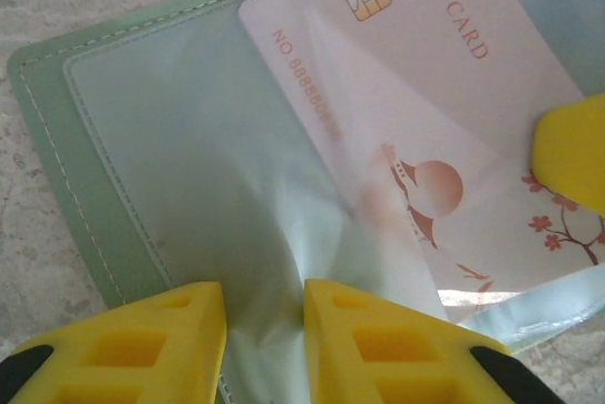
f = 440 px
Of the right or left border of the picture, which does the sage-green card holder seen at (x=59, y=127) sit away from?

Right

To slide the sage-green card holder seen at (x=59, y=127) toward the centre of the photo, which side of it should I push, left or right?

Left

